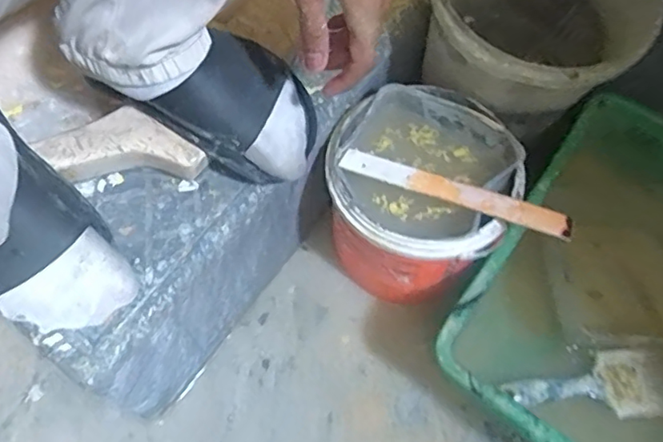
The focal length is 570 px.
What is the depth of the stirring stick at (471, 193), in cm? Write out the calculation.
Endpoints: (342, 156), (572, 230)
True size: about 22.1 cm
Size in pixels = sqrt((572 - 342)^2 + (230 - 156)^2) = 242 px
Depth = focal length * true size / size in pixels = 570 * 22.1 / 242 = 52.1 cm
